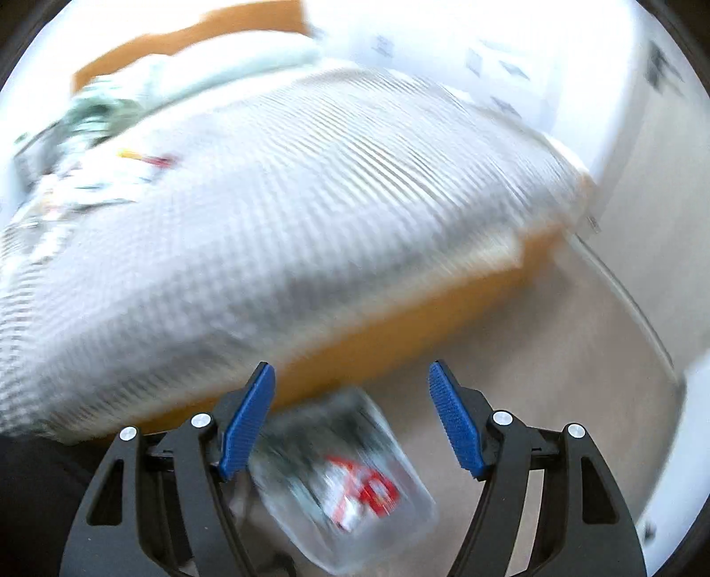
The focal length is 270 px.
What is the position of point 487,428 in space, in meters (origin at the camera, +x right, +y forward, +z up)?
(0.043, 0.073, -0.043)

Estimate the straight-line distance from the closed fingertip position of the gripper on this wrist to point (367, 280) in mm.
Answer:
120

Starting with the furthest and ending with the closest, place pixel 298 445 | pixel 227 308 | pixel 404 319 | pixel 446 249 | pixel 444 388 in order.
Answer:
1. pixel 298 445
2. pixel 404 319
3. pixel 446 249
4. pixel 227 308
5. pixel 444 388

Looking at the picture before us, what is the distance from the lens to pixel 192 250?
19.8cm

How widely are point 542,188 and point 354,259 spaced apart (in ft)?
1.051

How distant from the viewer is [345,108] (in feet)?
1.469

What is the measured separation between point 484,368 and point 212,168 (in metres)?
0.693

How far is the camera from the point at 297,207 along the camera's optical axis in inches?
9.12

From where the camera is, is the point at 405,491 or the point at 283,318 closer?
the point at 283,318

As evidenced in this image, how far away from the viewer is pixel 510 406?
543 millimetres

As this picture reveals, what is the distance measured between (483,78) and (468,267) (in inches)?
50.57

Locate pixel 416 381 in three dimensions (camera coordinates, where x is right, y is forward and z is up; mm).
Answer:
(147, 596, -199)

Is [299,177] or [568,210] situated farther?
[568,210]

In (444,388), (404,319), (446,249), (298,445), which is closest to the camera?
(444,388)

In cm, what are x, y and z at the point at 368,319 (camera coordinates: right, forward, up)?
(1.7, 29.3, -2.7)

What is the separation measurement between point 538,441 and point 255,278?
200 millimetres

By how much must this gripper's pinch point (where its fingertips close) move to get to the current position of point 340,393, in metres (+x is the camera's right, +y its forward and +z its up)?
(-0.019, 0.270, -0.115)

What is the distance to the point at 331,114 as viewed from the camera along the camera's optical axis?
1.371ft

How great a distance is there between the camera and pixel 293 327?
9.26 inches

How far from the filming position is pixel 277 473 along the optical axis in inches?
14.48

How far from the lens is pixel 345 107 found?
0.451 metres

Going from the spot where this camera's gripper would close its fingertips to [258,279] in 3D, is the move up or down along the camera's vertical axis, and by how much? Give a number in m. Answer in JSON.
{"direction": "up", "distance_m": 0.048}

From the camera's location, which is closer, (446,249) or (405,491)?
(446,249)

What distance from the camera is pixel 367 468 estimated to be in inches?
17.18

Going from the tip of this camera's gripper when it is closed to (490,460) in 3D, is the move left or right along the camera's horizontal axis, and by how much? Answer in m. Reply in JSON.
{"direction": "right", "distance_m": 0.038}

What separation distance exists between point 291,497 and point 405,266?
39.2 cm

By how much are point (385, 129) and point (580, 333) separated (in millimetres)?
837
